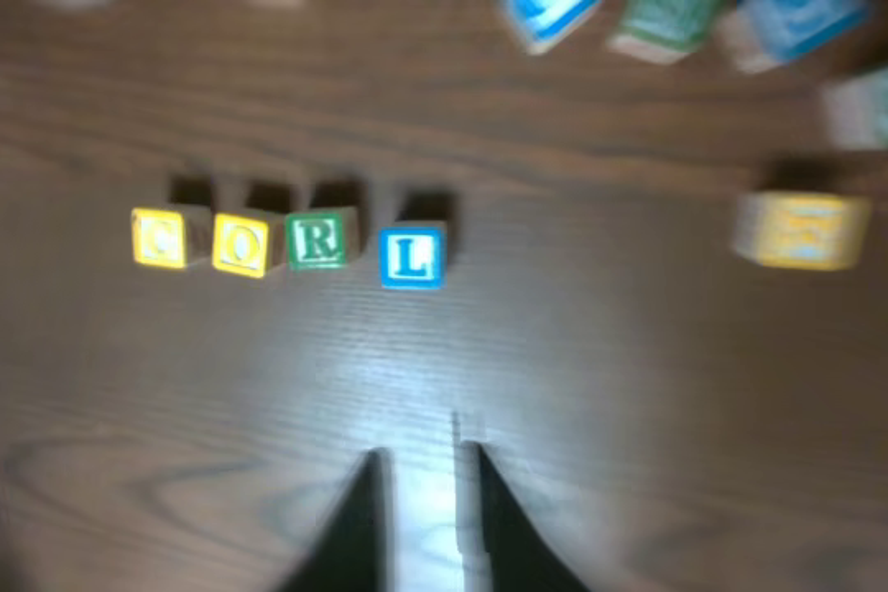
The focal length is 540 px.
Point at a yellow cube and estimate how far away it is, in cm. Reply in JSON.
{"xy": [247, 237], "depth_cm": 27.7}
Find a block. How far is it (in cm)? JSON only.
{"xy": [800, 231], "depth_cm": 22.9}
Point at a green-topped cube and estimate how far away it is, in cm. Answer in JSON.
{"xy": [319, 229], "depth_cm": 27.0}
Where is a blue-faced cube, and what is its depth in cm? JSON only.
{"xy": [773, 30], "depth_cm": 21.2}
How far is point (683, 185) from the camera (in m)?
0.26
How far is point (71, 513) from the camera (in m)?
0.39
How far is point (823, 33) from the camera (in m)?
0.21
